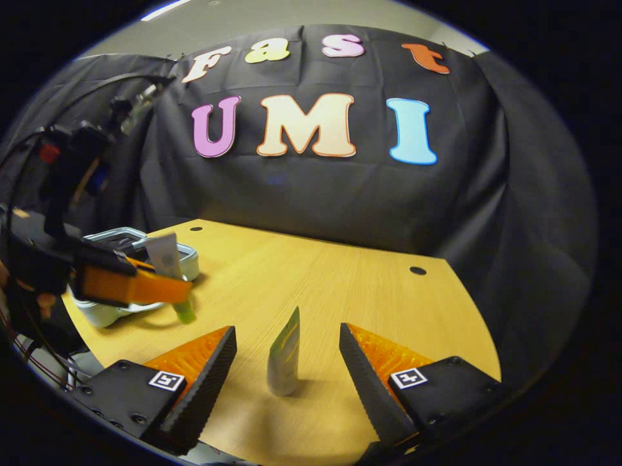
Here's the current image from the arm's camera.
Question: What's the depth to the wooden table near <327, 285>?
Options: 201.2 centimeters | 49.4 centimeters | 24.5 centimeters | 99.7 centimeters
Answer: 49.4 centimeters

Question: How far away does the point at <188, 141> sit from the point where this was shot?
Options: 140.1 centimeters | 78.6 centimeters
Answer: 78.6 centimeters

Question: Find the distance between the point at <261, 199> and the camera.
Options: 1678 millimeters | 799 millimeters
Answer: 799 millimeters

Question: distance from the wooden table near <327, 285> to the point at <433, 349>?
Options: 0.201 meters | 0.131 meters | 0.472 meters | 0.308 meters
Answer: 0.308 meters

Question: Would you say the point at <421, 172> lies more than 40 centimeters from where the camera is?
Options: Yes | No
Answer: Yes

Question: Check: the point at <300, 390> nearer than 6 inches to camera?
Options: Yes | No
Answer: No

